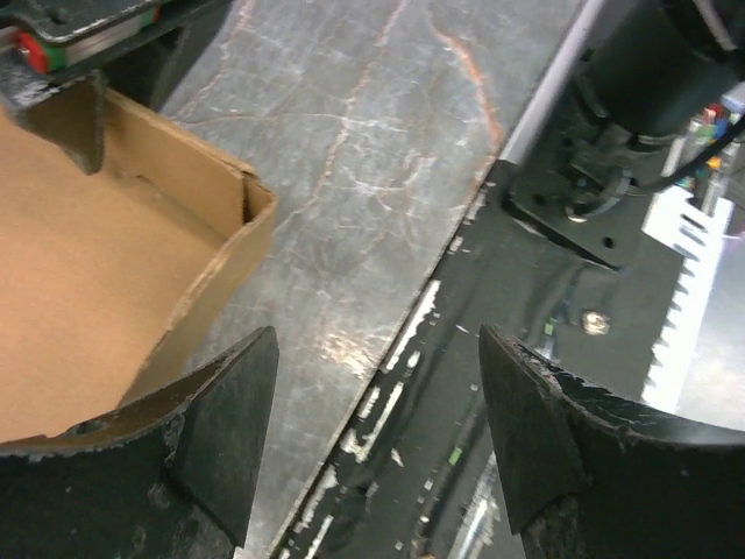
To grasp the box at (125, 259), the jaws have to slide left.
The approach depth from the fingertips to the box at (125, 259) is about 4.4 cm.
